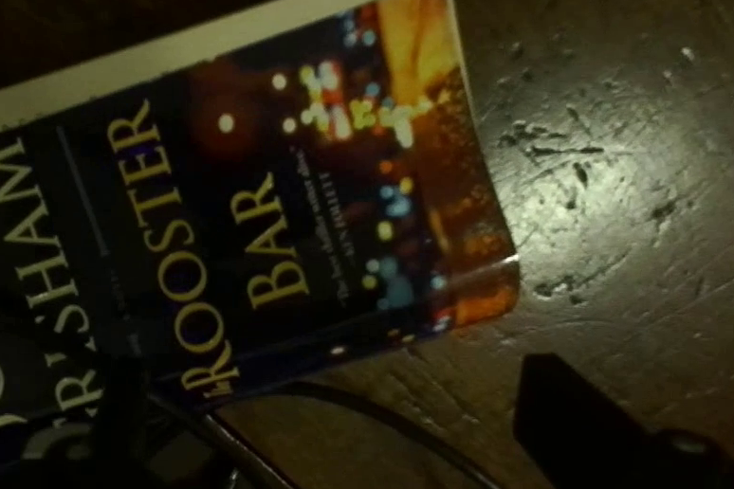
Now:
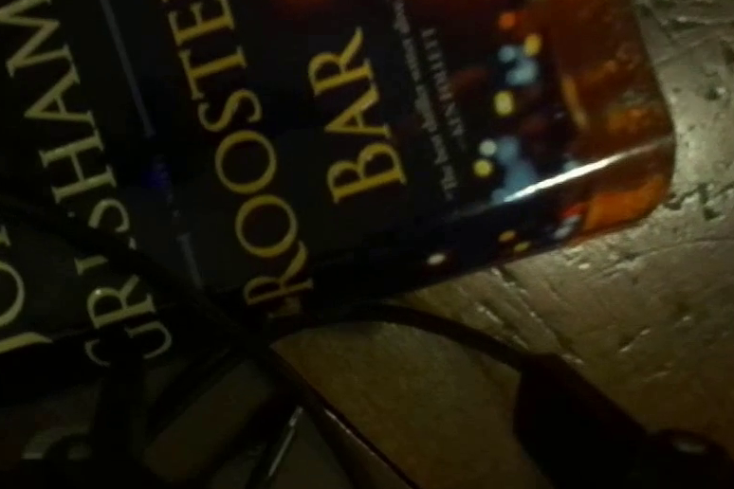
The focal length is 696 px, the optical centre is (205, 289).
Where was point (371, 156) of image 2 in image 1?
[281, 272]
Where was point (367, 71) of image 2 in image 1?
[277, 205]
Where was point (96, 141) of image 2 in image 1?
[61, 260]
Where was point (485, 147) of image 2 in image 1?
[370, 265]
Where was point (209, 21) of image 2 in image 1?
[151, 167]
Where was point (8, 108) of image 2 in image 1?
out of view
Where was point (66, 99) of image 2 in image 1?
[37, 226]
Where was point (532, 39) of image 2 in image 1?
[406, 181]
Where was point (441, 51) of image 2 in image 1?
[335, 190]
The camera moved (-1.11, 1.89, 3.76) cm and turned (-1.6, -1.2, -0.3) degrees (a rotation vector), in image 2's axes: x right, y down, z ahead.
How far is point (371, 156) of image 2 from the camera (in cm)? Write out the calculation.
Same point in image 1: (281, 272)
Lens distortion: small
Without the rotation = (281, 272) rotated by (1.6, 1.2, 0.3) degrees = (296, 253)
Parallax in y = 253 - 156 = 97 px
Pixels from centre = 253 - 289 = -36 px
Depth = (focal length * move down - pixels from centre * move ahead) / parallax = (696 * 1.89 - (-36) * 3.76) / 97 = (1315.44 - (-135.36)) / 97 = 1450.8 / 97 = 15.0 cm
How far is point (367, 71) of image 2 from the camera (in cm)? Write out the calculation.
Same point in image 1: (277, 205)
Lens distortion: small
Without the rotation = (277, 205) rotated by (1.6, 1.2, 0.3) degrees = (293, 185)
Parallax in y = 185 - 71 = 114 px
Pixels from centre = 185 - 289 = -104 px
Depth = (focal length * move down - pixels from centre * move ahead) / parallax = (696 * 1.89 - (-104) * 3.76) / 114 = (1315.44 - (-391.04)) / 114 = 1706.48 / 114 = 15.0 cm
